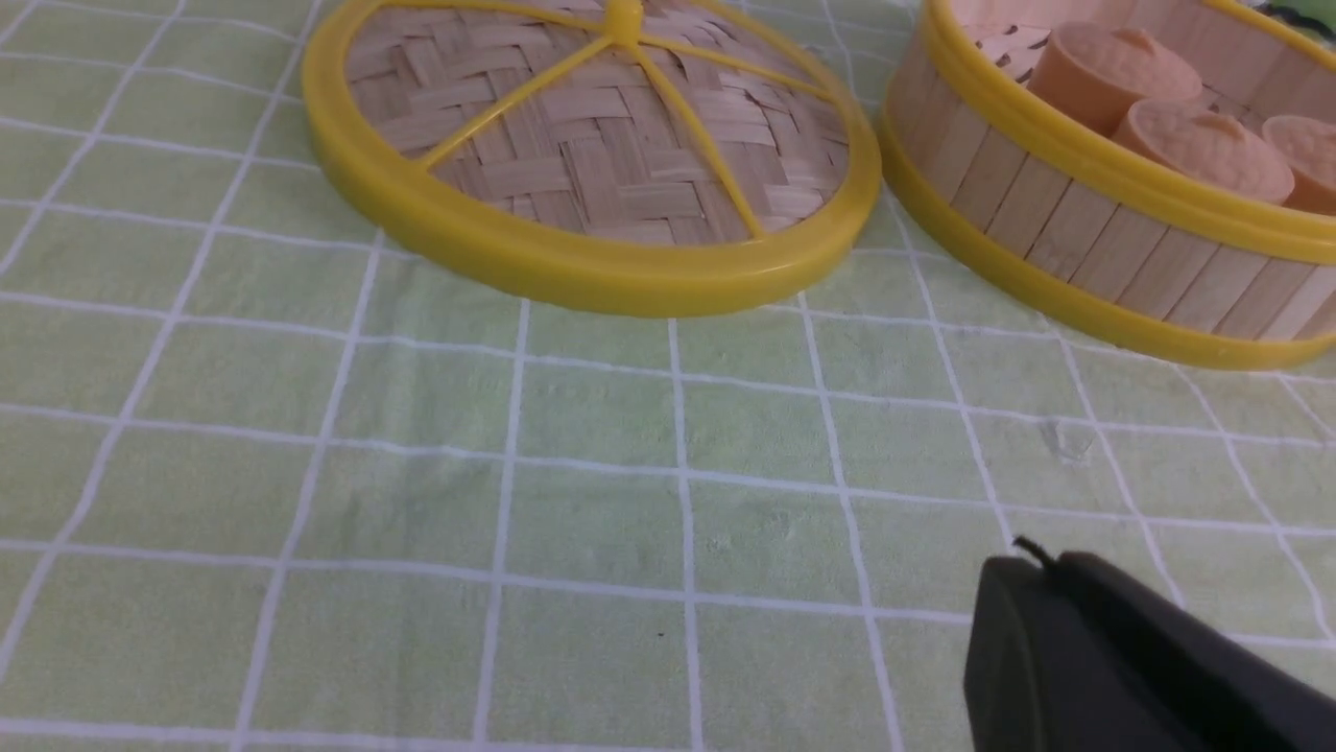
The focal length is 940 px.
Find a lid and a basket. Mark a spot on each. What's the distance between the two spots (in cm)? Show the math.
Lid: pixel (647, 134), depth ≈ 32.4 cm
Basket: pixel (610, 149), depth ≈ 31.6 cm
Difference across the image ≈ 1.4 cm
Depth difference = 32.4 - 31.6 = 0.8 cm
Distance = sqrt(difference across the image^2 + depth difference^2) = sqrt(1.4^2 + 0.8^2) = 1.6 cm
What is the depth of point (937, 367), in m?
0.319
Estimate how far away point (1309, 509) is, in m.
0.310
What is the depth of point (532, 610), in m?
0.222
